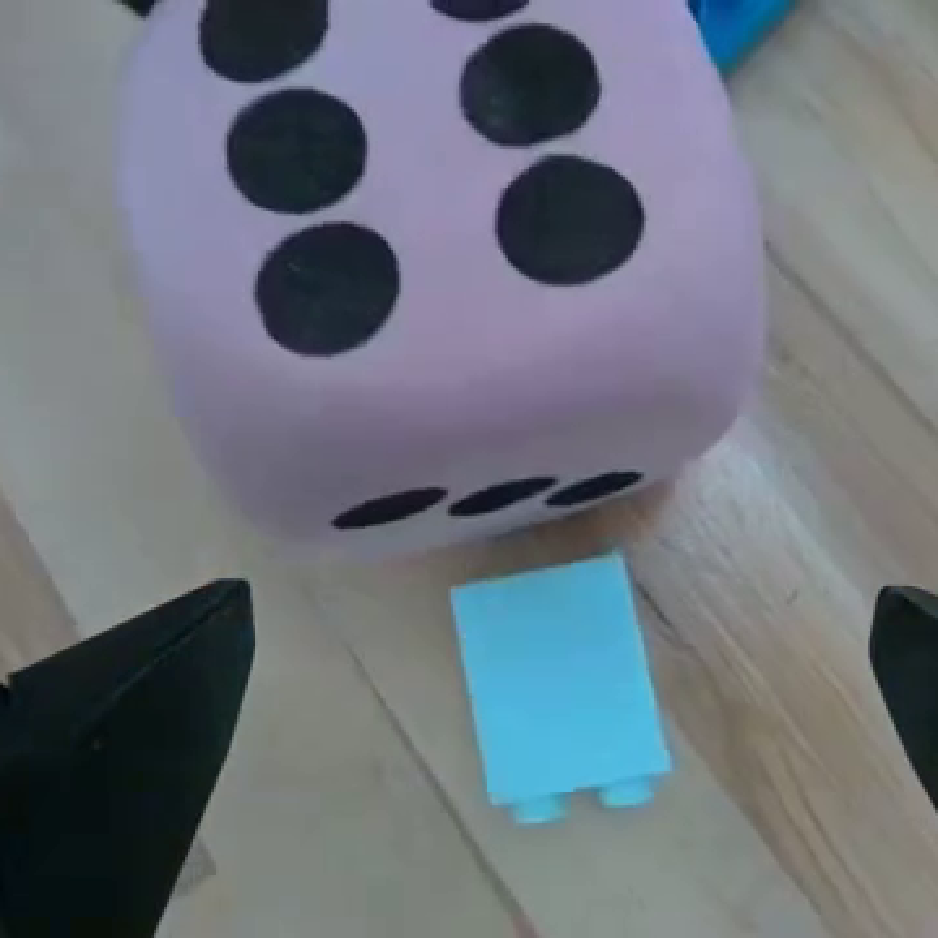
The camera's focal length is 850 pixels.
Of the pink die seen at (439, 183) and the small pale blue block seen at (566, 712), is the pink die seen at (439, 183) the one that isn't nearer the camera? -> no
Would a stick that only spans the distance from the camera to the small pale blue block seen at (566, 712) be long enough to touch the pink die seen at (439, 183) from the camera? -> yes
